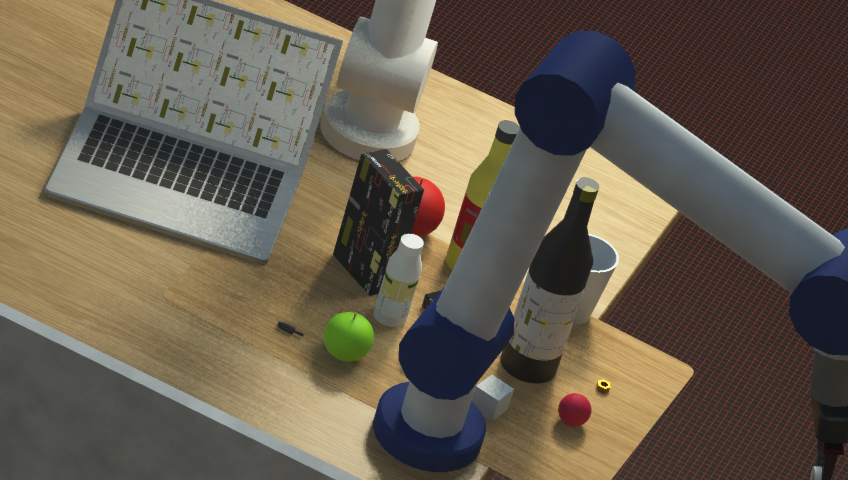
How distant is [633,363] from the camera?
4939mm

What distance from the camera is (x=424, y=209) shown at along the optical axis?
4.99 m

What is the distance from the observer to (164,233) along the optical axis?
16.130 ft

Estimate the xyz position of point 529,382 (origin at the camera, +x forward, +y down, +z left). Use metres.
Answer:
(4.855, 0.185, -0.137)

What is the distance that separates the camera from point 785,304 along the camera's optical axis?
21.391 feet

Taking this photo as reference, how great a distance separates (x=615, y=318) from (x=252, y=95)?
4.800 feet

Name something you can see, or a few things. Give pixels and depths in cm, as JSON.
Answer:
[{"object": "cube", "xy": [492, 397], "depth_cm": 475.9}, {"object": "ball", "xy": [574, 409], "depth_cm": 477.9}]

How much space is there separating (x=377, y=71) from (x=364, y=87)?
0.03 meters

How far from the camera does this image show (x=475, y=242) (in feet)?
14.77

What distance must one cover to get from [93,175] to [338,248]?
33.9cm

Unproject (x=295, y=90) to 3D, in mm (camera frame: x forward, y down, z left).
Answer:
(5058, -202, 174)

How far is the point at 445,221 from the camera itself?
16.690 ft

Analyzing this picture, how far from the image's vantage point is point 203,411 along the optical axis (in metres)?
4.26

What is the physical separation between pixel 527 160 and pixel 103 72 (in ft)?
2.89

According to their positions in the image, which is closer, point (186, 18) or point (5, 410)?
point (5, 410)

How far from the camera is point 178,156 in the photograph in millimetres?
5039

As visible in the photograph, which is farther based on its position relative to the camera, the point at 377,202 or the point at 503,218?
the point at 377,202
